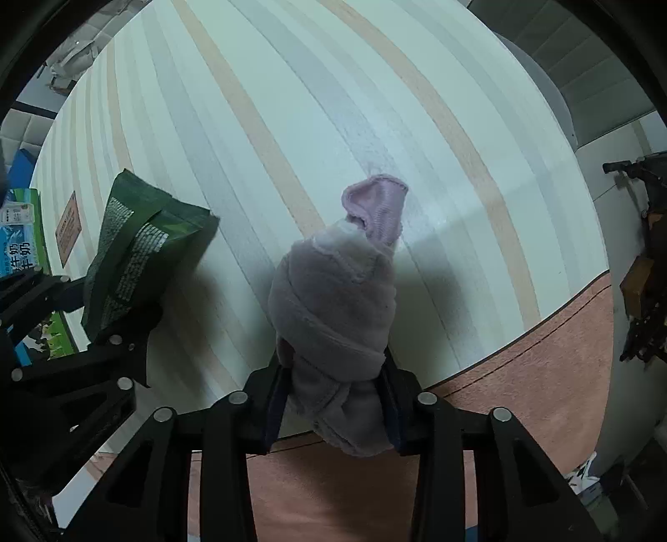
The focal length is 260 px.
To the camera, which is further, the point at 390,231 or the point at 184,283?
the point at 184,283

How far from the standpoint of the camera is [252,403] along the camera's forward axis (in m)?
0.07

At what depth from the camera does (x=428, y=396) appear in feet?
0.24

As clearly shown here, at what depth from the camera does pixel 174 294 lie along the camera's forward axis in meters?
0.12

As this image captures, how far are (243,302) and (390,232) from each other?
0.07 meters

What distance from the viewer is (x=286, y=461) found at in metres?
0.14

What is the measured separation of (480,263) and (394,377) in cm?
6.0

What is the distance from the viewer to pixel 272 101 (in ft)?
0.31

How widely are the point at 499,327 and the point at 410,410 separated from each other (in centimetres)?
6.5

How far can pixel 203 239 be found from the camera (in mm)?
114

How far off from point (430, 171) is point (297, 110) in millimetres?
63

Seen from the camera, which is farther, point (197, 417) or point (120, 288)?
point (120, 288)

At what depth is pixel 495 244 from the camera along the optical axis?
94 mm

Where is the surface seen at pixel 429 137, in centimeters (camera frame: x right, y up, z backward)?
(4.1, 6.1, -9.0)

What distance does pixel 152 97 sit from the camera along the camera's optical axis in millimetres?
102

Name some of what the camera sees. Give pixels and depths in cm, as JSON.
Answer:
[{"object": "green pack", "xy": [138, 246], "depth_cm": 9.8}, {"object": "rolled pale purple fleece cloth", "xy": [334, 300], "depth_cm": 8.4}]

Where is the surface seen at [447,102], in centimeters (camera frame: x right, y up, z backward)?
(5.1, 8.0, -8.5)
